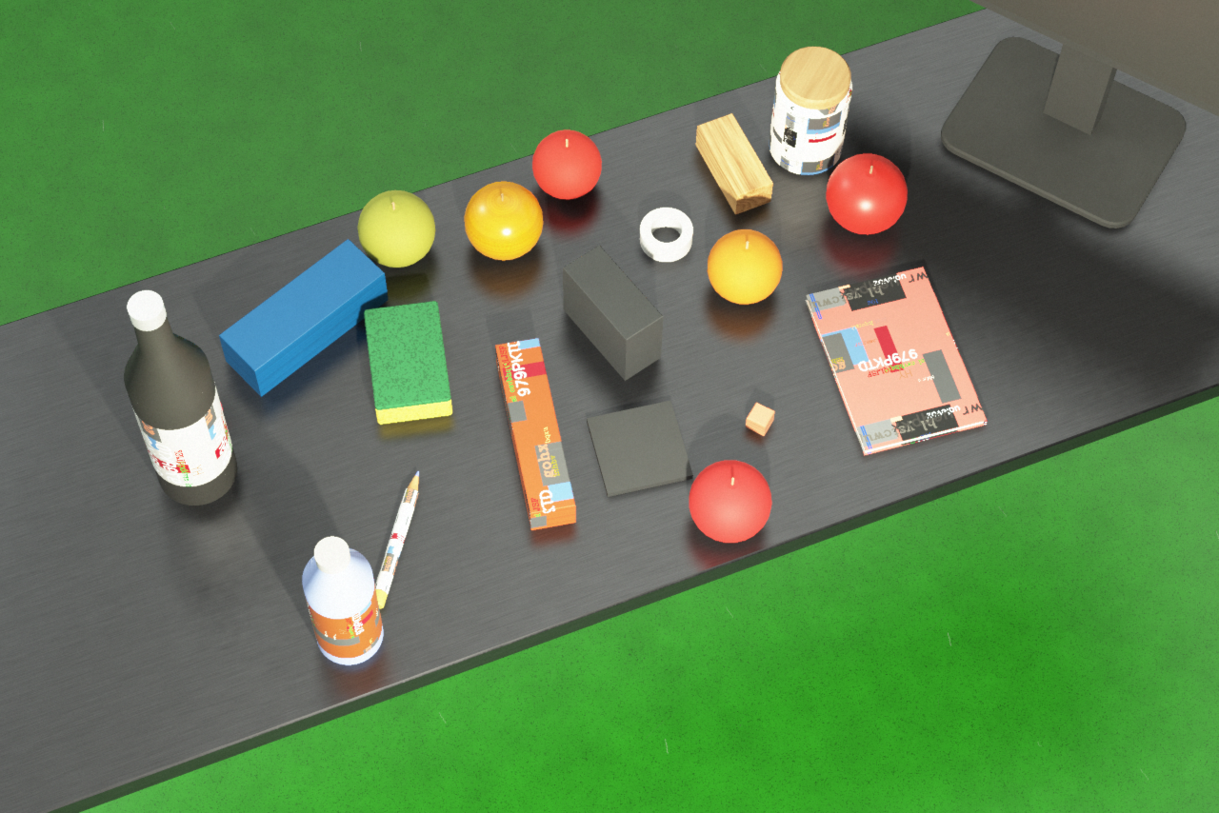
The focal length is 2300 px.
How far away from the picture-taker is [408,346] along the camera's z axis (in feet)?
7.316

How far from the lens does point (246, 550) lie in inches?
85.01

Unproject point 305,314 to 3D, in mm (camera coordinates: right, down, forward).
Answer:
(-295, -89, 2226)

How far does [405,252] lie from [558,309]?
16.3 cm

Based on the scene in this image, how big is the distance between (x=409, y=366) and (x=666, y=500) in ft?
0.919

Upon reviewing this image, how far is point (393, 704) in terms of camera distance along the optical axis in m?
2.831

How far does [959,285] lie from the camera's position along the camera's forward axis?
231.0 centimetres

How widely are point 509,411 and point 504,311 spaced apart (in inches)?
5.50

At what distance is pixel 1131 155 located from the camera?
2.377 m

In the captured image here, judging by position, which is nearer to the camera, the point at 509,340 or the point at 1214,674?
the point at 509,340

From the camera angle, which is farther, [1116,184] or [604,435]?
[1116,184]

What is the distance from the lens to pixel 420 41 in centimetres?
333.1

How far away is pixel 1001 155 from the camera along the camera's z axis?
2.376 m

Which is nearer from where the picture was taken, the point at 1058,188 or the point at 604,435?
the point at 604,435

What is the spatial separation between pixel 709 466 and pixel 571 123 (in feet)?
3.999

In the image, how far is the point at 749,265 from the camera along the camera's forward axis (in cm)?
224.2

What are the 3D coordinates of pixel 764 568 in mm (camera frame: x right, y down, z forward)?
(197, 207, 2926)
